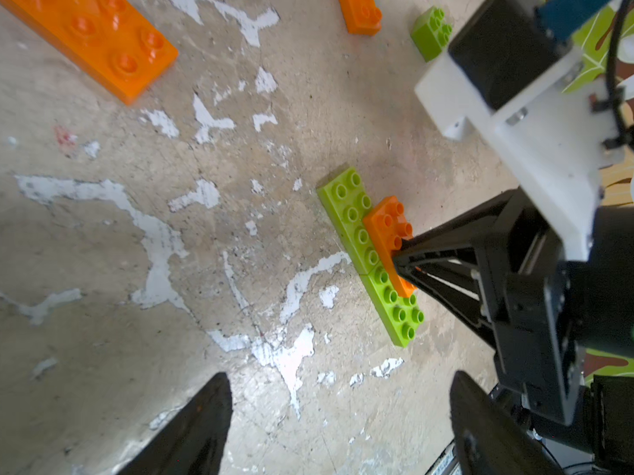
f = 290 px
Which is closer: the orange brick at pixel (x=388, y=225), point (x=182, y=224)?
Point (x=182, y=224)
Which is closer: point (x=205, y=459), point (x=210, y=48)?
Point (x=205, y=459)
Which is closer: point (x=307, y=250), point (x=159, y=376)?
Point (x=159, y=376)
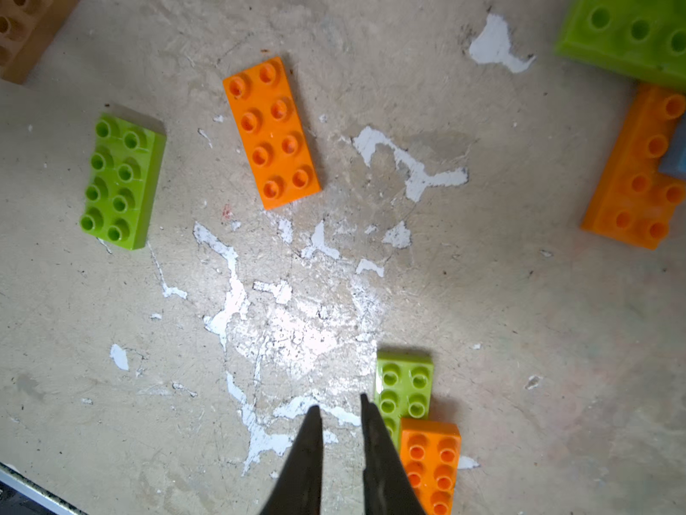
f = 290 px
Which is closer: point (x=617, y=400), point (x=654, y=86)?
Point (x=654, y=86)
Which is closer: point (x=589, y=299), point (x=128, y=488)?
Point (x=589, y=299)
